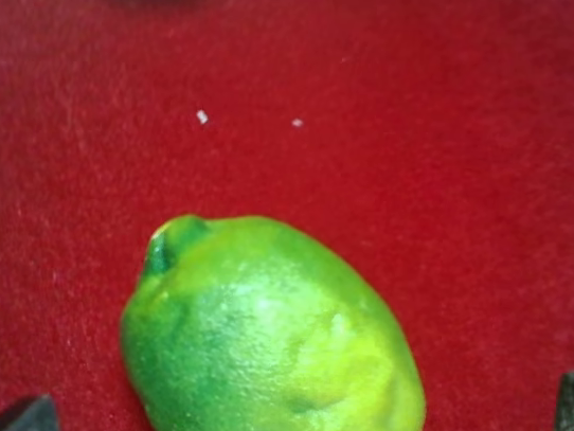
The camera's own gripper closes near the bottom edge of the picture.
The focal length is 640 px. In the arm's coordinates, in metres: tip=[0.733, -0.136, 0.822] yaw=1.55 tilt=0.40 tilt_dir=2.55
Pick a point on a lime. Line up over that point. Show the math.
Lime: at (271, 361)
Where the gripper would land: (298, 395)
Gap right in the image ~ -0.005 m
Gap up in the image ~ 0.007 m
Image right, in the arm's axes = (cos(yaw), sin(yaw)) = (cos(1.55), sin(1.55)) = (0.021, 1.000)
Image up, in the arm's axes = (-sin(yaw), cos(yaw)) = (-1.000, 0.021)
Move = gap right * image right + gap up * image up = -0.005 * (0.021, 1.000) + 0.007 * (-1.000, 0.021) = (-0.007, -0.005) m
New position = tip + move = (0.733, -0.136) + (-0.007, -0.005) = (0.726, -0.141) m
Distance to move = sqrt((-0.007)**2 + (-0.005)**2) = 0.009 m
Already lined up (within 0.02 m)? 0.009 < 0.02, so yes
